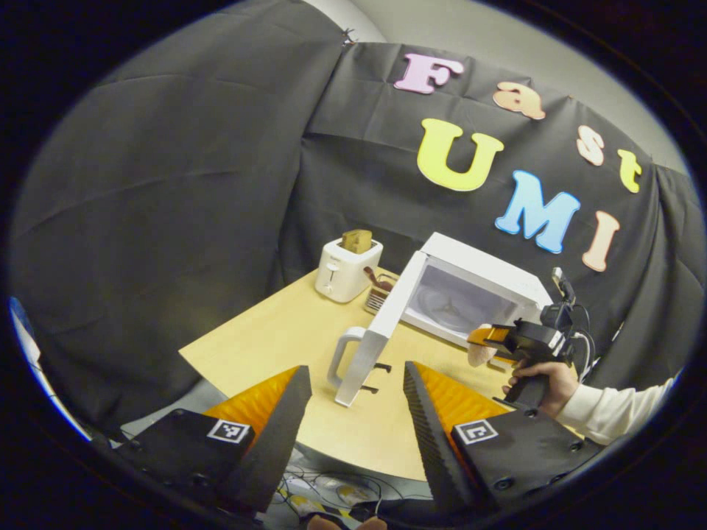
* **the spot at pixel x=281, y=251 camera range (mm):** 1153
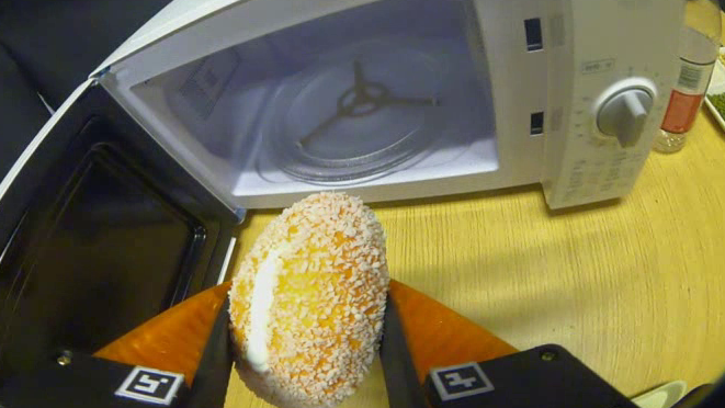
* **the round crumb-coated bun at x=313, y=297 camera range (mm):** 112
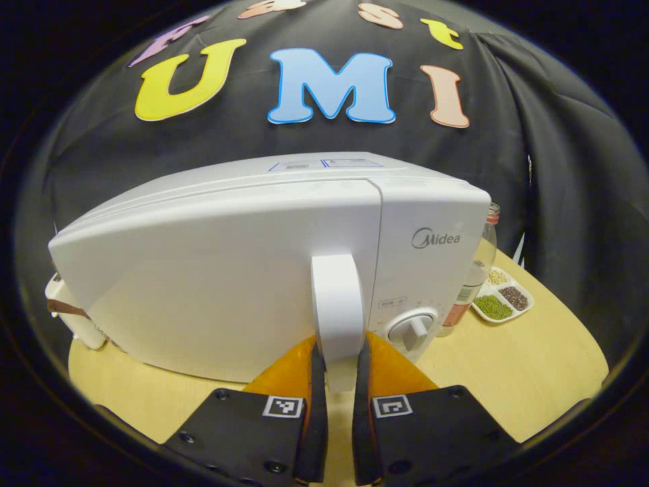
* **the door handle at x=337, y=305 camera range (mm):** 88
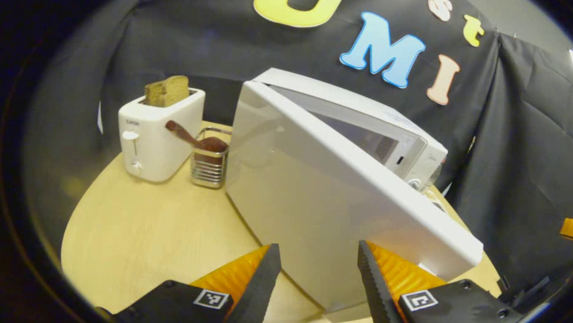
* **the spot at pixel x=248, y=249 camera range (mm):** 318
